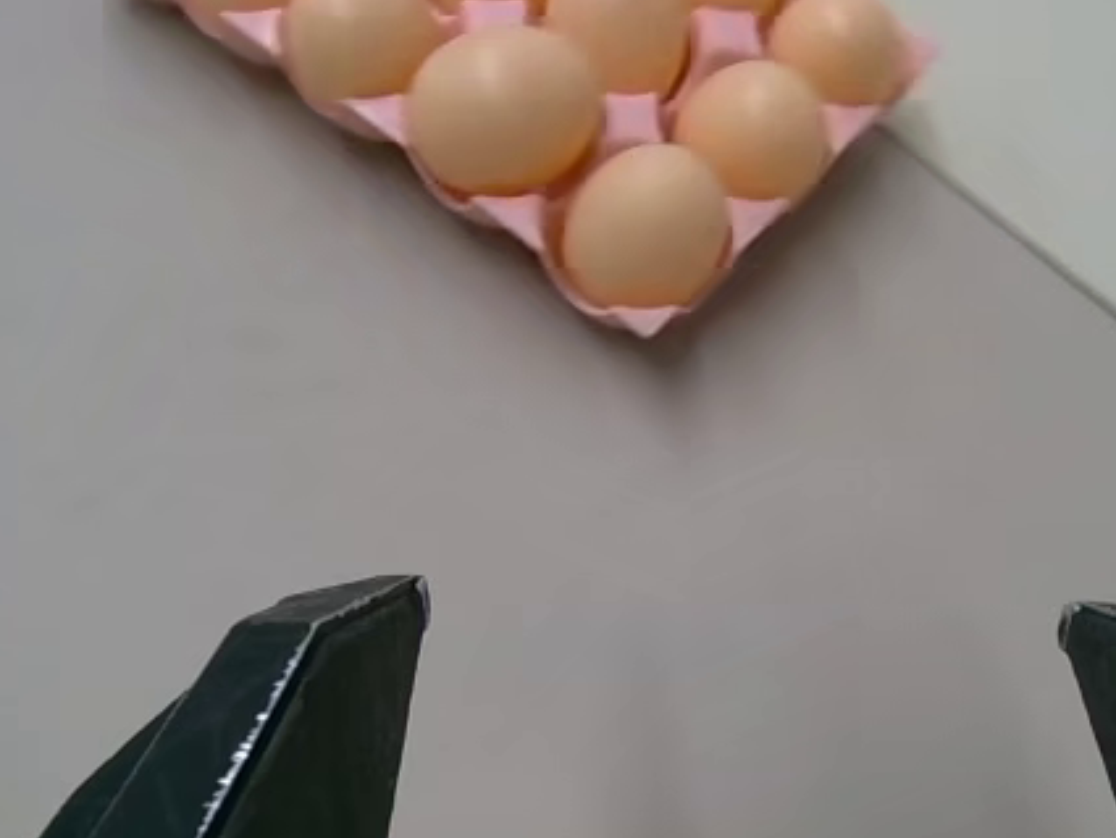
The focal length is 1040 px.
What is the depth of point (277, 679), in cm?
6.8
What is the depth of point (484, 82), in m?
0.252
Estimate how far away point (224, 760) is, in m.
0.062
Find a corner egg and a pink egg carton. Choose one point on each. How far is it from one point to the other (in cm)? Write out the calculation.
Corner egg: at (361, 30), depth ~ 26.2 cm
Pink egg carton: at (728, 38), depth ~ 28.6 cm
Difference across the image ~ 9.5 cm
Depth difference = 28.6 - 26.2 = 2.4 cm
Distance = sqrt(difference across the image**2 + depth difference**2) = sqrt(9.5**2 + 2.4**2) = 9.8 cm
